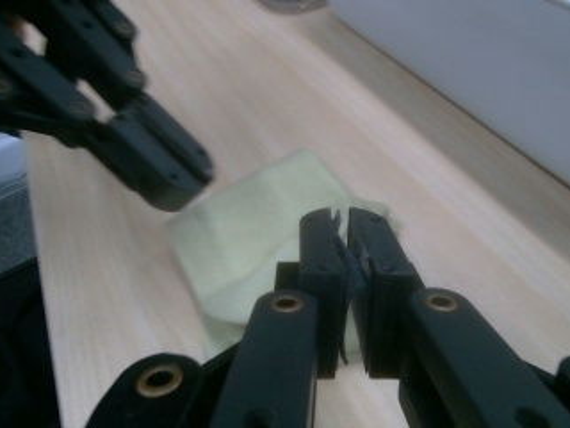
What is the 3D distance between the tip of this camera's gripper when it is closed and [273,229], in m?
0.085

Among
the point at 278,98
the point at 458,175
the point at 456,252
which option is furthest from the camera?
the point at 278,98

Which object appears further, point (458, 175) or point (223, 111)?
point (223, 111)

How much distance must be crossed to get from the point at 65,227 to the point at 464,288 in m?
0.210

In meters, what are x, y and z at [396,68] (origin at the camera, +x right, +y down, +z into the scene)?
(0.075, -0.098, 0.256)

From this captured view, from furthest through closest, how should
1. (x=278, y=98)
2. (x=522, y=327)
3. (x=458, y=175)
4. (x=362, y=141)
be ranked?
(x=278, y=98) > (x=362, y=141) > (x=458, y=175) > (x=522, y=327)

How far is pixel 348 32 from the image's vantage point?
29.2 centimetres

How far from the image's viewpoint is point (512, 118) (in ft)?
0.596

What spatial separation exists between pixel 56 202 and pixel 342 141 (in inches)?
6.83

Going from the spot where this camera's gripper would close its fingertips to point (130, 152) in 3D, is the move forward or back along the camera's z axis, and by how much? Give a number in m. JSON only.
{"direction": "forward", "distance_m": 0.028}

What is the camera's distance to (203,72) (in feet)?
0.958

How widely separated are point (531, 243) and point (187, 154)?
0.499 ft

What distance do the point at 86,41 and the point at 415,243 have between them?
15.7cm

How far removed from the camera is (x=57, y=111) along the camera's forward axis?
12.8 cm

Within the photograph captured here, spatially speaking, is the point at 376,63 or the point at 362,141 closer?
the point at 362,141

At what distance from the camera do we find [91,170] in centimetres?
24.8

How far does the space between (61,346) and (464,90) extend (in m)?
0.236

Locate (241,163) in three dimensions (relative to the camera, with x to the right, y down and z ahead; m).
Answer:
(-0.025, -0.030, 0.228)

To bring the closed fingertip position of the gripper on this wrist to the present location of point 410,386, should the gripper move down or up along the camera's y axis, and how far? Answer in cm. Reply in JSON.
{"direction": "down", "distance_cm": 2.3}

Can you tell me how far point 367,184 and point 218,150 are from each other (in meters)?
0.094

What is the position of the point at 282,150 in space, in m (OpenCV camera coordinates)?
(-0.001, -0.037, 0.229)

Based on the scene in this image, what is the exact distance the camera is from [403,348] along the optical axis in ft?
0.226

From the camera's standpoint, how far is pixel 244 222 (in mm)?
201

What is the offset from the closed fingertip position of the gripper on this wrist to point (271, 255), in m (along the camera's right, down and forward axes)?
(-0.020, 0.013, 0.071)

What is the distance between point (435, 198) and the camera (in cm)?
19.0

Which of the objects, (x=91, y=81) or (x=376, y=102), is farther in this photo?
(x=376, y=102)

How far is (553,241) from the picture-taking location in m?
0.165
